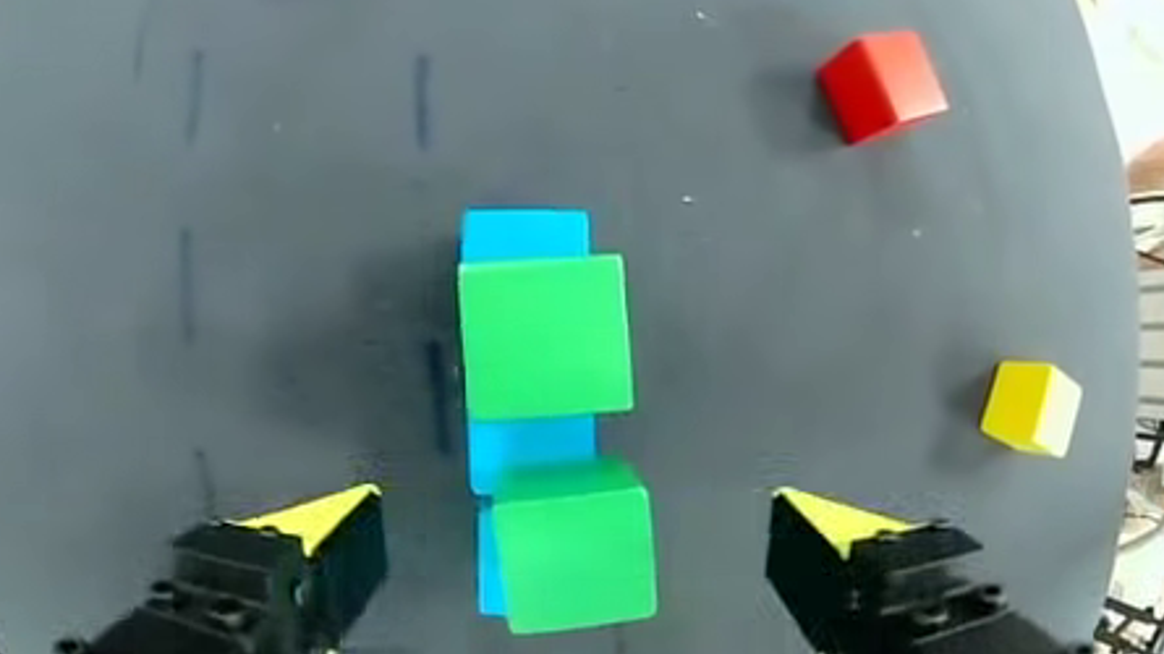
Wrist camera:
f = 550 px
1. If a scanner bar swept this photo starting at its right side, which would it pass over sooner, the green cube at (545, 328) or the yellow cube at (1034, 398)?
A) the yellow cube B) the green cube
A
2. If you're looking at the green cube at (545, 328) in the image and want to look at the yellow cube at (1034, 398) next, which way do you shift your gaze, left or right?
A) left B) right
B
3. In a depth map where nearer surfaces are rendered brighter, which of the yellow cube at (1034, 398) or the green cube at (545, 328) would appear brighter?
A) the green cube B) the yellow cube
A
